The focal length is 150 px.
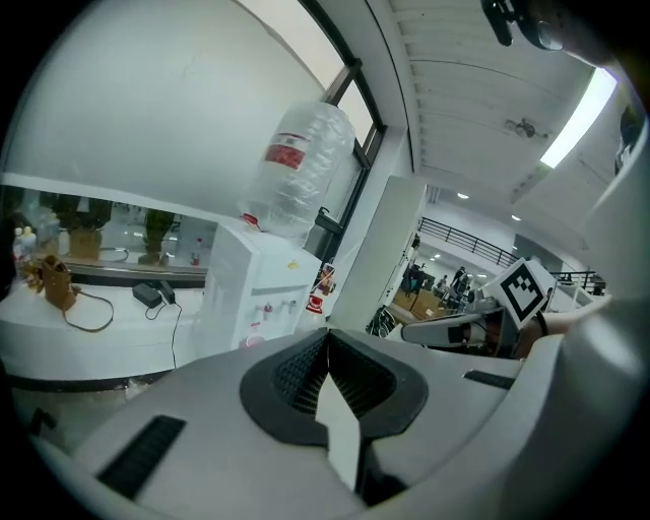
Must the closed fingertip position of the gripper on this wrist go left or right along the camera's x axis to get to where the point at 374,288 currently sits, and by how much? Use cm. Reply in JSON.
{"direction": "right", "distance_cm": 50.8}

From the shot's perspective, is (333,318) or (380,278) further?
(333,318)

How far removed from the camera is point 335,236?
6.044ft

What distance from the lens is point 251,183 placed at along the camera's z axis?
1.384 feet

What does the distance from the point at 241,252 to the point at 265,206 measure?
0.150m

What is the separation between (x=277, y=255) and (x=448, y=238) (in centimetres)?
815.0

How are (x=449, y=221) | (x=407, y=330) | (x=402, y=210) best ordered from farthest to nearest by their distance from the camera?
(x=449, y=221), (x=402, y=210), (x=407, y=330)

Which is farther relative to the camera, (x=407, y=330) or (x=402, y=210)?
(x=402, y=210)

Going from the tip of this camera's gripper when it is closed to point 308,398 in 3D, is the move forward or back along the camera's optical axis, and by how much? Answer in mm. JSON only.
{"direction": "back", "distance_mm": 38}

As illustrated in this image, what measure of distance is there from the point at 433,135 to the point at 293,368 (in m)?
2.937

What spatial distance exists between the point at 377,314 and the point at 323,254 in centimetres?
104.0

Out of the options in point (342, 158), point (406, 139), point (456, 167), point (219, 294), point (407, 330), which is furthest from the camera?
point (456, 167)

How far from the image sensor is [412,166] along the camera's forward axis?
233.7 cm

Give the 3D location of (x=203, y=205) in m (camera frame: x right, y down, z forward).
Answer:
(-0.666, -0.288, 0.682)

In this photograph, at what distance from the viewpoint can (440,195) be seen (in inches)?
238.71

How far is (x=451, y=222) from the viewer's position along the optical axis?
5840 millimetres

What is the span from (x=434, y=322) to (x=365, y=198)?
1.773m

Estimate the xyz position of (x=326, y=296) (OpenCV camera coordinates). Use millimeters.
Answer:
(6, 391, 1561)

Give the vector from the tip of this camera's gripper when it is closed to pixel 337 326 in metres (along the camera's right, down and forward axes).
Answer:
(0.132, 0.761, 1.627)

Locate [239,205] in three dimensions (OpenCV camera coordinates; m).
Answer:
(-0.312, -0.190, 0.493)

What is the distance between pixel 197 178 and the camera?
1.945 ft

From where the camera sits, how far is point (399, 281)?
99.77 inches

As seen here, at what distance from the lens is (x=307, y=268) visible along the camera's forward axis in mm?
522

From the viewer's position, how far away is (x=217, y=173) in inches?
26.17

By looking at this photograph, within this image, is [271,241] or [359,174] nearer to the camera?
[271,241]

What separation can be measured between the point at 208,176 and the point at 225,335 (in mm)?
779

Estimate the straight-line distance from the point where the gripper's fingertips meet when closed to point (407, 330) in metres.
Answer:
0.133
